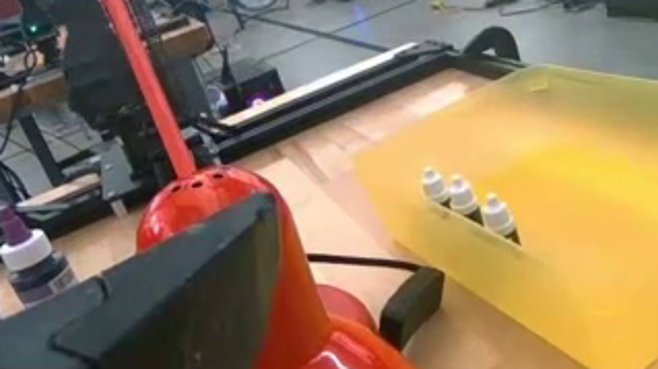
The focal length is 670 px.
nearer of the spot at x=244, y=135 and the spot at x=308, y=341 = the spot at x=308, y=341
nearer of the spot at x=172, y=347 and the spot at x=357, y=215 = the spot at x=172, y=347
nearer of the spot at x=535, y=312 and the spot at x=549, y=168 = the spot at x=535, y=312
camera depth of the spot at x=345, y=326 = 28.3 cm
